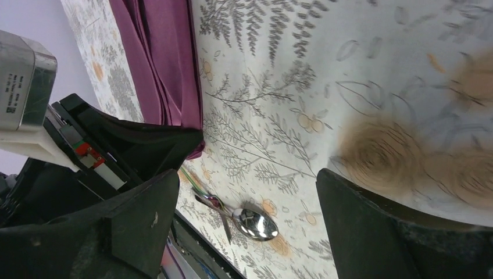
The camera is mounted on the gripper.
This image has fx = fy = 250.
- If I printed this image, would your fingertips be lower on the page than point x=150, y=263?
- No
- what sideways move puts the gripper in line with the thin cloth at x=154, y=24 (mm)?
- Left by 93 millimetres
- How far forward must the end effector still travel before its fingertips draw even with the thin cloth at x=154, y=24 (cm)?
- Approximately 17 centimetres
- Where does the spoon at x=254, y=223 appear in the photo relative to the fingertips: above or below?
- Below
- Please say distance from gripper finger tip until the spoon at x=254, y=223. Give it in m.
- Approximately 0.11 metres
